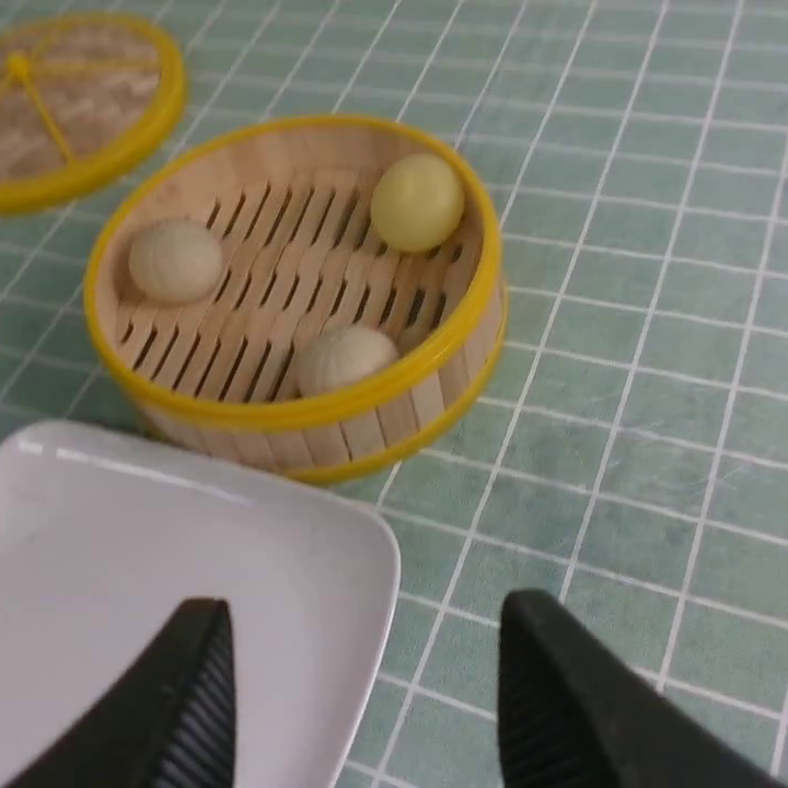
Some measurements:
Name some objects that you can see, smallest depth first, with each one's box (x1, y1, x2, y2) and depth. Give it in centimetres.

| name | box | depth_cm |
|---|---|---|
| yellow-green bun | [370, 153, 465, 253] | 53.1 |
| bamboo steamer basket | [84, 116, 507, 484] | 60.8 |

